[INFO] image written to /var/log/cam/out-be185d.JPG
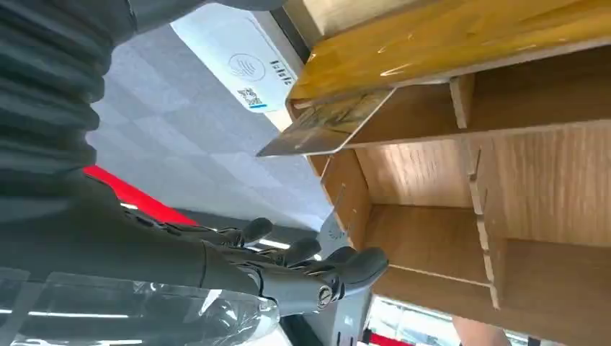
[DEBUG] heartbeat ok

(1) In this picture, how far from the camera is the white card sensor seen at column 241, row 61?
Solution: 242 mm.
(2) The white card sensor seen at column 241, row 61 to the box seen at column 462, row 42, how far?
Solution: 161 mm.
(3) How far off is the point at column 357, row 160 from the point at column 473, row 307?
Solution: 133 mm.
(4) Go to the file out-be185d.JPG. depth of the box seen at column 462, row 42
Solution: 138 mm.
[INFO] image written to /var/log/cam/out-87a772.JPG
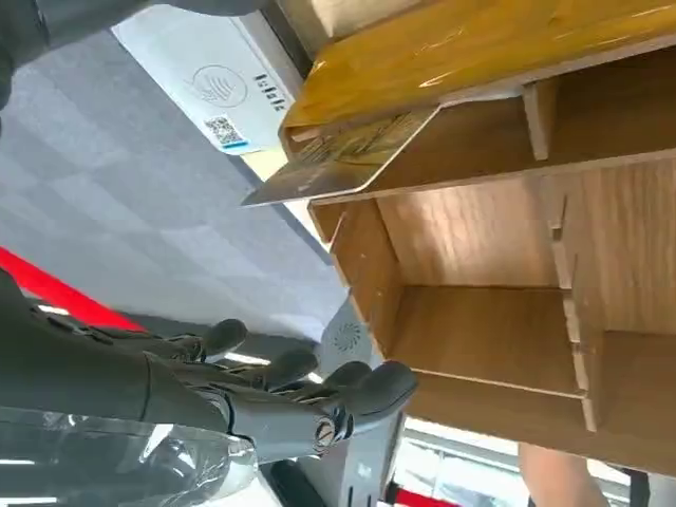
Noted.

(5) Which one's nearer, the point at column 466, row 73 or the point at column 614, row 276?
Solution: The point at column 466, row 73.
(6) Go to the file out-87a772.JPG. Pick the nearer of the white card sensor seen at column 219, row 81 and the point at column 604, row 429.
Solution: The point at column 604, row 429.
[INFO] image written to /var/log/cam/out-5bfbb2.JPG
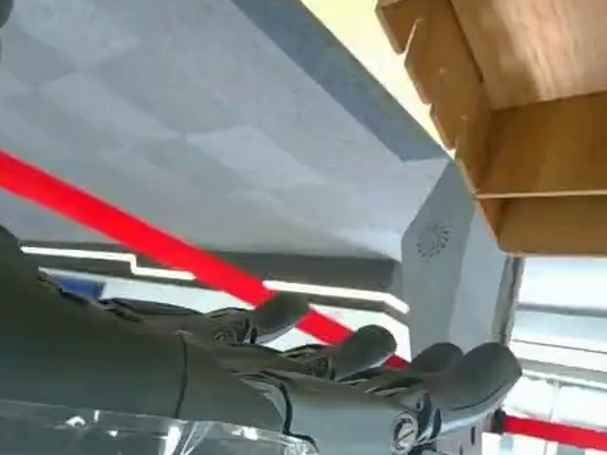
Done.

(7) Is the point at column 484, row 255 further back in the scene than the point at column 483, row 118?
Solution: Yep.
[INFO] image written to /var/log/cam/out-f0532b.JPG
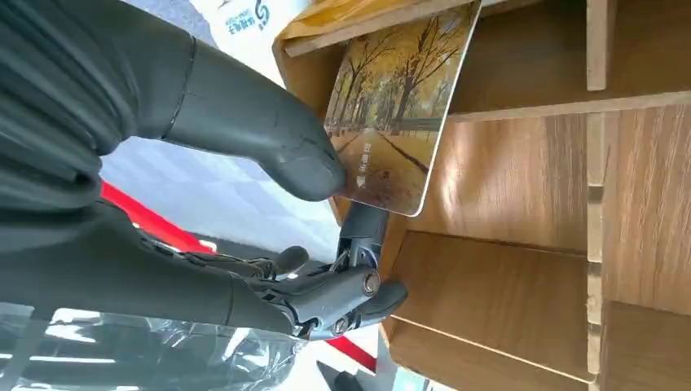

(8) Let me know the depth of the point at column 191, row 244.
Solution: 800 mm.
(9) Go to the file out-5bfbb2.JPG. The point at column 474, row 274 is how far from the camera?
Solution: 1355 mm.
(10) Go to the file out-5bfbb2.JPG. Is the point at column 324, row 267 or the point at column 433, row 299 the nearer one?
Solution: The point at column 433, row 299.
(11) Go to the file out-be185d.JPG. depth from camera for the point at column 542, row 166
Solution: 179 mm.
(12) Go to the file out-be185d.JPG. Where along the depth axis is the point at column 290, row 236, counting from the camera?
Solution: 3554 mm.
